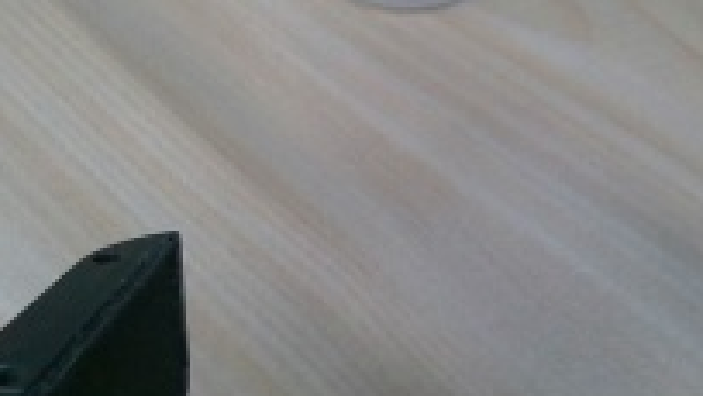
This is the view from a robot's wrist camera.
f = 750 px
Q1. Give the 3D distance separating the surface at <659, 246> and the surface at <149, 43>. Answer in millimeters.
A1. About 120 mm

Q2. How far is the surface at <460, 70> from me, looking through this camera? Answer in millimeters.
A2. About 168 mm

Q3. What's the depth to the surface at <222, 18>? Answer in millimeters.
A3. About 176 mm

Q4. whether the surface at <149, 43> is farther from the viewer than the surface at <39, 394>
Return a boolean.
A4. True

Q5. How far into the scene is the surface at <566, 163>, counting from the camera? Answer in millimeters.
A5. About 157 mm

